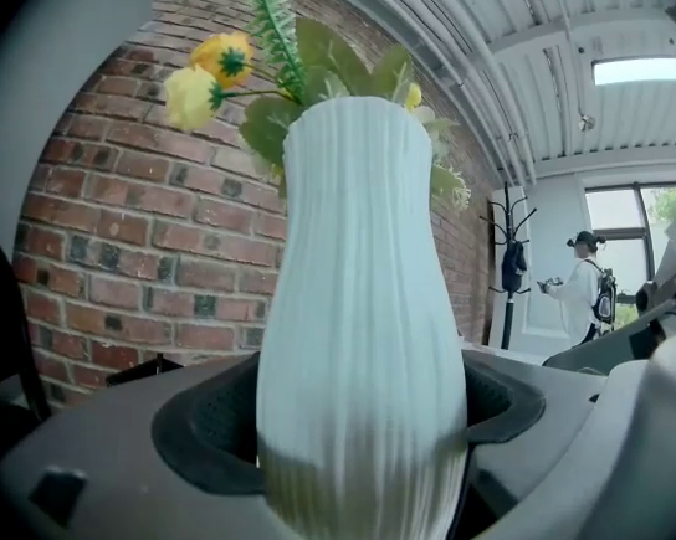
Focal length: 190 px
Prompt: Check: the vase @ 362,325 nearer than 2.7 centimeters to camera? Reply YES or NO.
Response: NO

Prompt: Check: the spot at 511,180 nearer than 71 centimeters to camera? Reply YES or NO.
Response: NO

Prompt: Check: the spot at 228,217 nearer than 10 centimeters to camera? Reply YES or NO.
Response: NO

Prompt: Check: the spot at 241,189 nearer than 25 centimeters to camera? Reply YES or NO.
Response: NO

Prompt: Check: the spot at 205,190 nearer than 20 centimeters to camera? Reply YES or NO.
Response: NO

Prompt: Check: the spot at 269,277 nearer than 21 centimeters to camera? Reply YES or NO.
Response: NO

